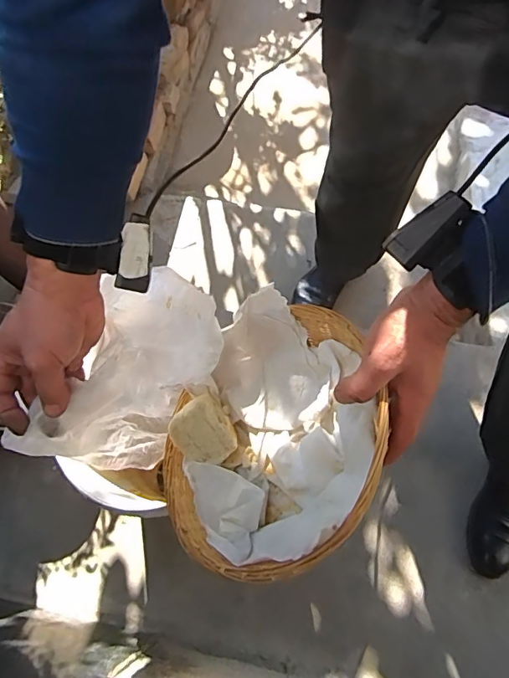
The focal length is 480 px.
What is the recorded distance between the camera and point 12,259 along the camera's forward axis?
1.090 meters

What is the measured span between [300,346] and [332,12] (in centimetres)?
41.4

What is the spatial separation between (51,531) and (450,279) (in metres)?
0.872

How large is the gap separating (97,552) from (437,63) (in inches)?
37.08

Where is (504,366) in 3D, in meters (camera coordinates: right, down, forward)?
(0.367, 0.040, 0.702)

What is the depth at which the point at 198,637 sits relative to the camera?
83.3cm

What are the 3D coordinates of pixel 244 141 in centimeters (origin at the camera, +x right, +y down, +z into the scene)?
(-3.3, -62.6, 151.2)

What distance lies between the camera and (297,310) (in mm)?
531

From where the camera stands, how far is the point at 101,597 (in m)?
0.871

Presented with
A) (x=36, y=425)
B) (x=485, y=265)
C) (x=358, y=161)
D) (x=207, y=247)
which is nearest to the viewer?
(x=485, y=265)

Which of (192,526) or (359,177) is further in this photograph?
(359,177)

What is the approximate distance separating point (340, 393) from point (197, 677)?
53.4cm

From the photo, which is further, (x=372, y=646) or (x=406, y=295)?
(x=372, y=646)

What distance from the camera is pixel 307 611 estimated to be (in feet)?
2.752

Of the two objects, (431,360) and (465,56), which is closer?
(431,360)

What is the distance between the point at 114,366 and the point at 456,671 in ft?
2.516

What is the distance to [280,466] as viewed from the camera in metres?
0.531

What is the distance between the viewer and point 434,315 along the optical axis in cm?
39.1

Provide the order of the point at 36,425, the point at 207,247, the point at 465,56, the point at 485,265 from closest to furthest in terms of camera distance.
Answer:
the point at 485,265
the point at 36,425
the point at 465,56
the point at 207,247

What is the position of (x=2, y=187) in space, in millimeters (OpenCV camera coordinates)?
(-587, -352, 1115)

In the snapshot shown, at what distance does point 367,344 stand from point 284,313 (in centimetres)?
15.0

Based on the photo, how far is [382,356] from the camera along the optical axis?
398 mm

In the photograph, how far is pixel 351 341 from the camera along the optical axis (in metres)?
0.485
